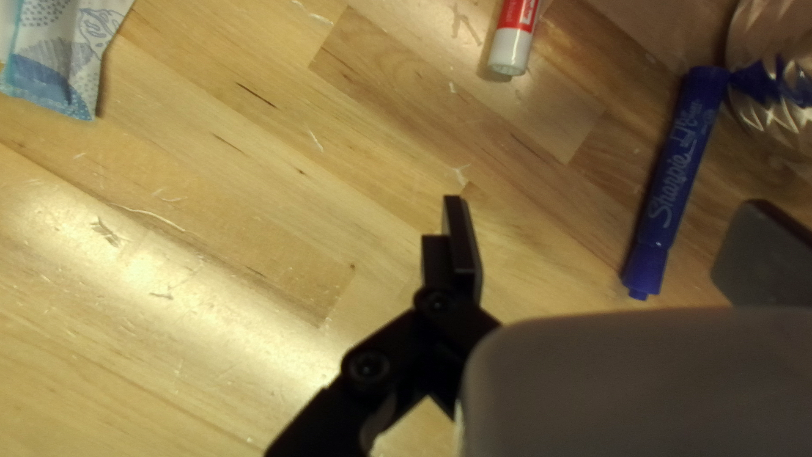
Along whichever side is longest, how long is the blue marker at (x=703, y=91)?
around 12.1 cm

